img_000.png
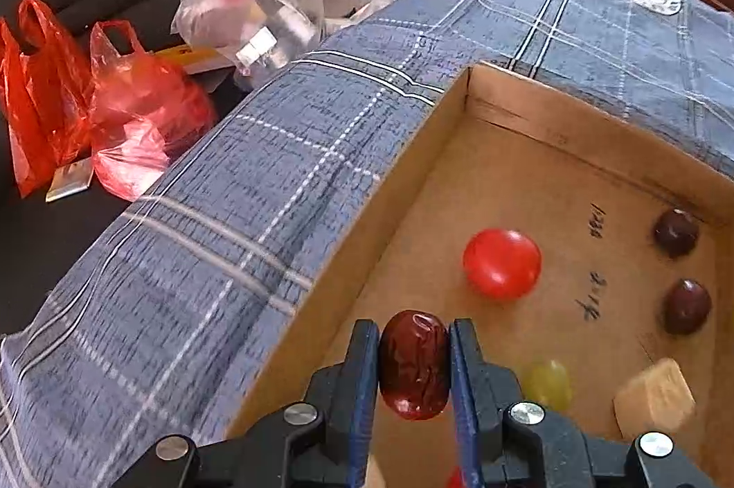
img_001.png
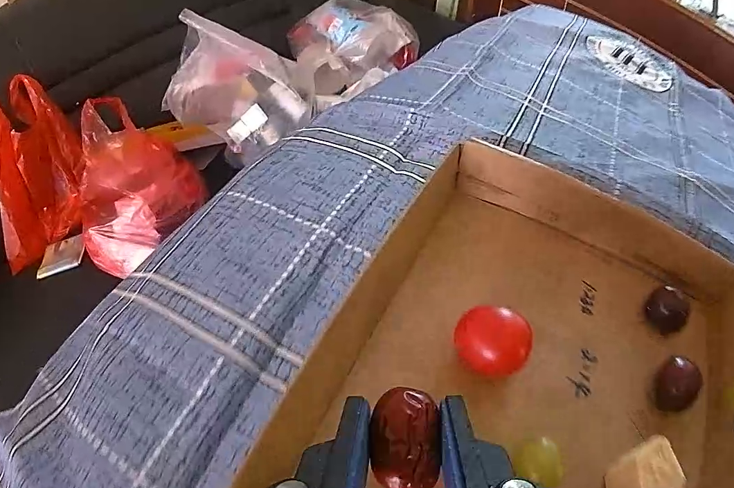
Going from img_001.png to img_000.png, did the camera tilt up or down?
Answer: down
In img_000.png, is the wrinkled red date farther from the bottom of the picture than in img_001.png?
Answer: yes
